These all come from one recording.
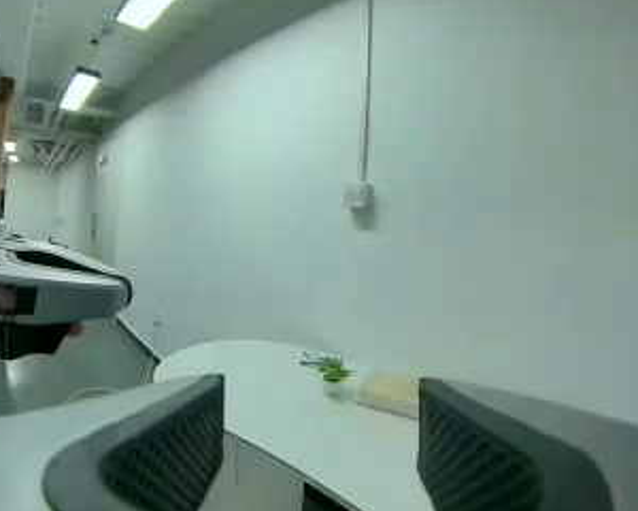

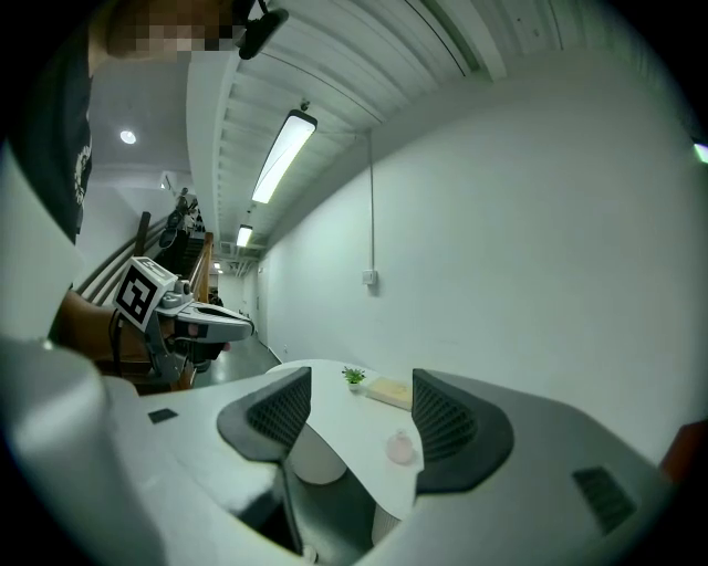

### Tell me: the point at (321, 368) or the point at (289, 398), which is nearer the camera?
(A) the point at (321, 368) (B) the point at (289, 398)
(B)

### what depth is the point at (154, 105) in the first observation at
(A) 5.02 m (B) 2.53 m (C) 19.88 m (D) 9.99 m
(B)

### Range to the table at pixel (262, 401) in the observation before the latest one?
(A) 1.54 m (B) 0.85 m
(B)

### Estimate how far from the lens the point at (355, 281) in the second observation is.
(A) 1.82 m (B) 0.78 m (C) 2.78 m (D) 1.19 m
(D)

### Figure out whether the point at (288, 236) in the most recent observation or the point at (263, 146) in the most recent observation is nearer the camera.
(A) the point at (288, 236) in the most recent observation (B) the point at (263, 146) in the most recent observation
(B)

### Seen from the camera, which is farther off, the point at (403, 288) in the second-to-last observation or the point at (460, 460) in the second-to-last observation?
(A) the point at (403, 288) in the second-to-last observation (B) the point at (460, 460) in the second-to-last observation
(A)

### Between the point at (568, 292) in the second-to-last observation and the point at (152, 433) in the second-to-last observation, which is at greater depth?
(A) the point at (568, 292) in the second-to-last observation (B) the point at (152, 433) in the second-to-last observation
(A)

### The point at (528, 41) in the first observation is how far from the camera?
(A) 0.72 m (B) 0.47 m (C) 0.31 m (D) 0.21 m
(A)

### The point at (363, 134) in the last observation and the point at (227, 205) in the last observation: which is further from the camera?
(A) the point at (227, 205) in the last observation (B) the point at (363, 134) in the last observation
(A)

